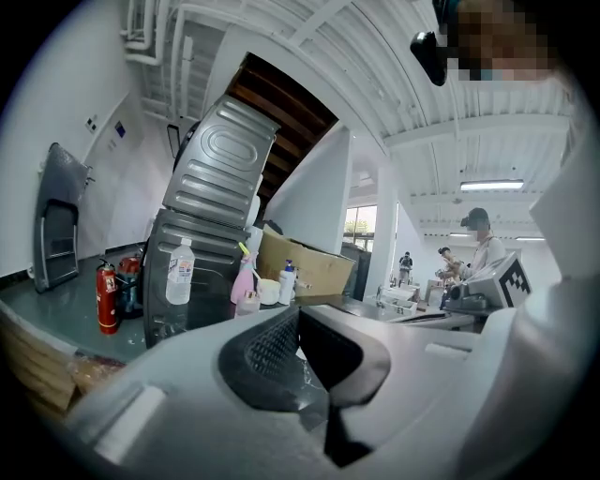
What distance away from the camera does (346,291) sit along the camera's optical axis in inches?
62.40

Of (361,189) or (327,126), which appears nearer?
(327,126)

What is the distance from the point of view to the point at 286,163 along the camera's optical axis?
1990 mm

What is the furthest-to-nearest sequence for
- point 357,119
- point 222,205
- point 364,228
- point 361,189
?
point 364,228 > point 361,189 > point 357,119 > point 222,205

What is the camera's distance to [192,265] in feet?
1.213

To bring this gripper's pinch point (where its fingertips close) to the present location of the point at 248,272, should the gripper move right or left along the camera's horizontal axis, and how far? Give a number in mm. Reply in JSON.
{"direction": "left", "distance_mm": 205}

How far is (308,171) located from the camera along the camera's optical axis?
1911 mm

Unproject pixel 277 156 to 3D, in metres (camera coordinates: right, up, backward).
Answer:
(-0.339, 1.197, -1.876)

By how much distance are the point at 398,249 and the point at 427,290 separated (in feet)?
6.520

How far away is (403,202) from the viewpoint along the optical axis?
8.802ft

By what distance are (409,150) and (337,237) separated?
198.2cm

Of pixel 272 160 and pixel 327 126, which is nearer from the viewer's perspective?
pixel 327 126

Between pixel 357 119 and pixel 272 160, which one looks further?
pixel 272 160

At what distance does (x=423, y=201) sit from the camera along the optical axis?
8.889 ft

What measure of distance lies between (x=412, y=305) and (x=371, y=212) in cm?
314.3

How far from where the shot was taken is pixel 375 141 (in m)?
1.508

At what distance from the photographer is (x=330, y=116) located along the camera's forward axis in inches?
58.83

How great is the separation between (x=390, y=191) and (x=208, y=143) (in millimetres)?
2175

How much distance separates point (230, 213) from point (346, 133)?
171.4 centimetres

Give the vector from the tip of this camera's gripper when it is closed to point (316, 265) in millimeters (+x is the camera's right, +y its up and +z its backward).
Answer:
(86, -109, -703)

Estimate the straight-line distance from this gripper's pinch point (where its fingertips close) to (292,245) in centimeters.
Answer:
68.8

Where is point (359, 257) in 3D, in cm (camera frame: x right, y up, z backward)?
(79.6, -25.9, -181.1)

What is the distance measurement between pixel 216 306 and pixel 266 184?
7.062 feet

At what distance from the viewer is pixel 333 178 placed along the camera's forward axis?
1.512 m

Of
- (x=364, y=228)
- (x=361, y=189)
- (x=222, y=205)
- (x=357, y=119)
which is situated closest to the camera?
(x=222, y=205)

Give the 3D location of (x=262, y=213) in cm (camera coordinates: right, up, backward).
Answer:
(-74.9, 50.0, -276.0)

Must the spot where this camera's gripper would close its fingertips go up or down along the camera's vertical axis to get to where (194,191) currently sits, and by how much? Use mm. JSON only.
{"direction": "up", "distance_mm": 298}
